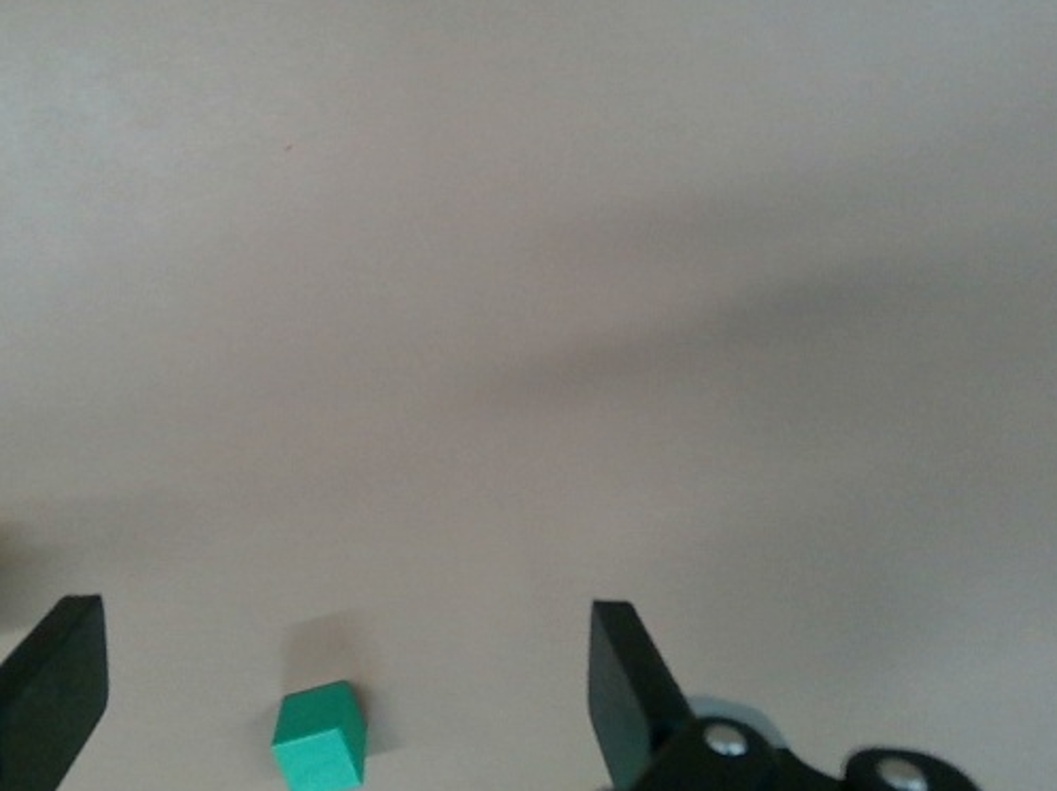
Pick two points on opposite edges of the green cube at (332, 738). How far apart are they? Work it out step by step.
Real span ≈ 6.3 cm
Edges: (275, 755), (364, 729)
Apparent span = sqrt((364 - 275)^2 + (755 - 729)^2) = 93 px
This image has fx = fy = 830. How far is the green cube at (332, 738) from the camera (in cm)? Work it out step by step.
Depth = focal length * real span / apparent span = 830 * 6.3 / 93 = 56.2 cm
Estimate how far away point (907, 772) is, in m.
0.097
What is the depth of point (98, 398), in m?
0.534
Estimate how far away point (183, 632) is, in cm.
57.1
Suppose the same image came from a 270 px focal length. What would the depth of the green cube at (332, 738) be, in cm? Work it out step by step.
Depth = focal length * real span / apparent span = 270 * 6.3 / 93 = 18.3 cm
